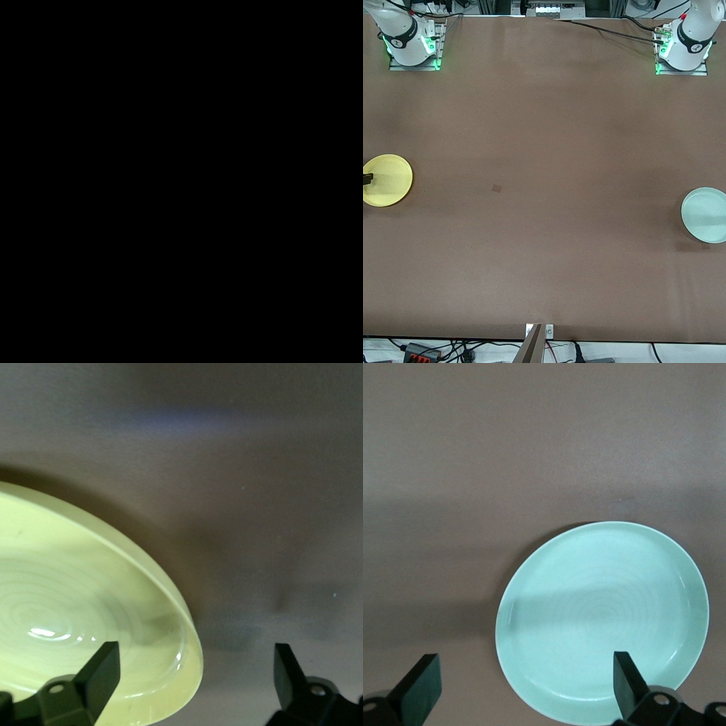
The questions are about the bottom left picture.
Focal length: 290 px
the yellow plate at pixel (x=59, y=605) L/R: left
